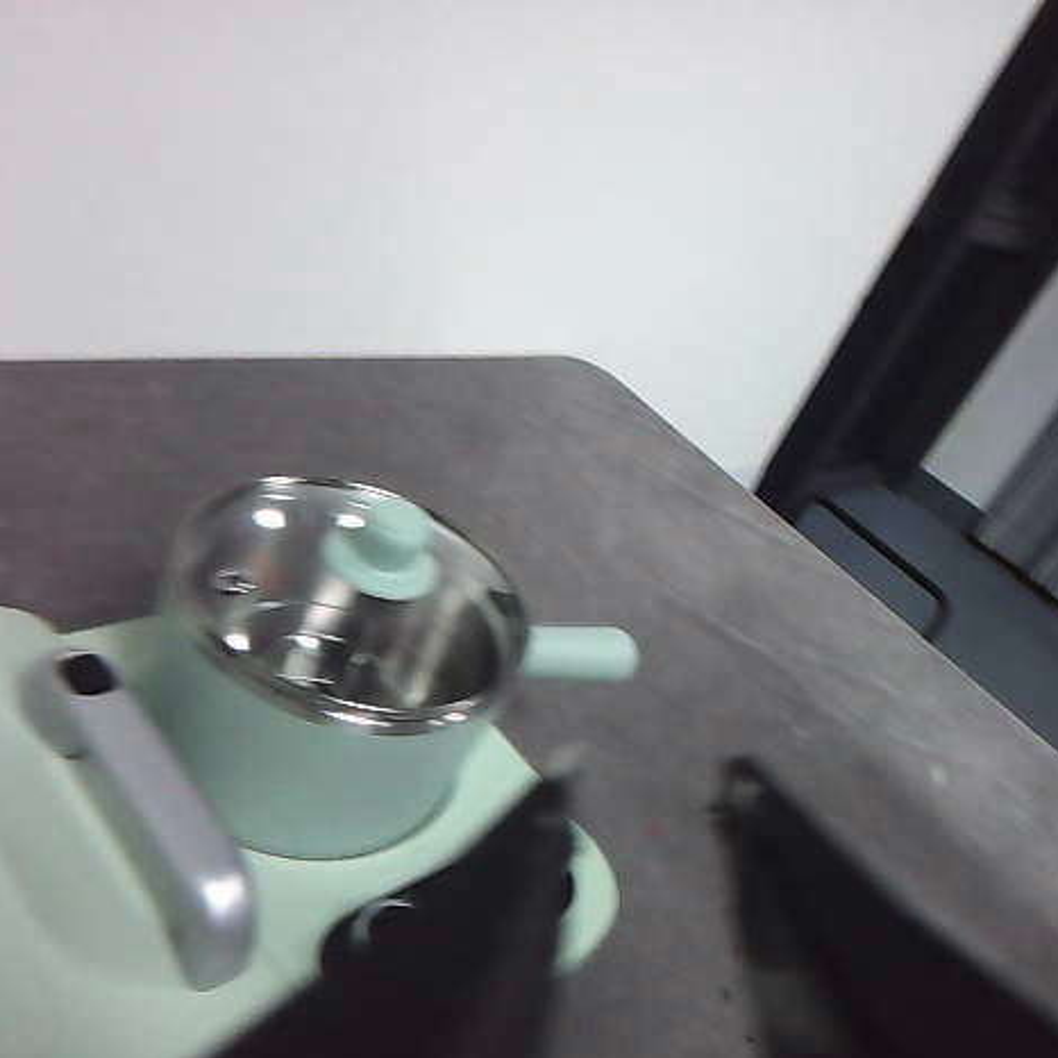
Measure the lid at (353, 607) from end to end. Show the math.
Real span: about 15.4 cm
Edge pixels: (194, 515), (500, 692)
Span in the image = sqrt((500 - 194)^2 + (692 - 515)^2) = 354 px
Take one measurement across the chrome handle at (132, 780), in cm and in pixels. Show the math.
Real span: about 13.8 cm
Edge pixels: (57, 655), (242, 965)
Span in the image = sqrt((242 - 57)^2 + (965 - 655)^2) = 361 px
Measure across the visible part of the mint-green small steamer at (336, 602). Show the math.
Real span: about 16.5 cm
Edge pixels: (251, 482), (457, 772)
Span in the image = sqrt((457 - 251)^2 + (772 - 482)^2) = 356 px
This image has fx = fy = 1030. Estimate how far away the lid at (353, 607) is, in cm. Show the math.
Distance from the camera = focal length * real span / span in the image = 1030 * 15.4 / 354 = 44.8 cm
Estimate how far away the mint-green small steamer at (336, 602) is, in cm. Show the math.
Distance from the camera = focal length * real span / span in the image = 1030 * 16.5 / 356 = 47.7 cm
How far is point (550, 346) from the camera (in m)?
1.132
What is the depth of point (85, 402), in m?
0.713
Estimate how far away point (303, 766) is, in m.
0.418
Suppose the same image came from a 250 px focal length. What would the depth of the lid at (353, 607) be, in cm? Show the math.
Distance from the camera = focal length * real span / span in the image = 250 * 15.4 / 354 = 10.9 cm
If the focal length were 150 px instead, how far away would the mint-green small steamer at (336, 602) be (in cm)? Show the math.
Distance from the camera = focal length * real span / span in the image = 150 * 16.5 / 356 = 7.0 cm
